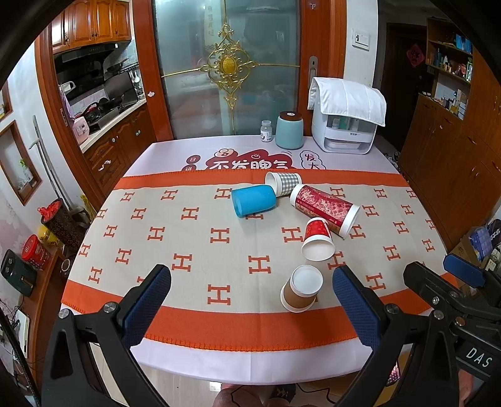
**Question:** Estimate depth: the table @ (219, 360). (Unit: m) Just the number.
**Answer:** 0.273

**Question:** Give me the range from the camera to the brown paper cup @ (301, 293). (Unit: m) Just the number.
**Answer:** 0.287

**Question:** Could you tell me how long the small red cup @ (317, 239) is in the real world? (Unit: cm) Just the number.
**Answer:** 9.9

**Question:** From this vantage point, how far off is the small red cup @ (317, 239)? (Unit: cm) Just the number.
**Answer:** 37.1

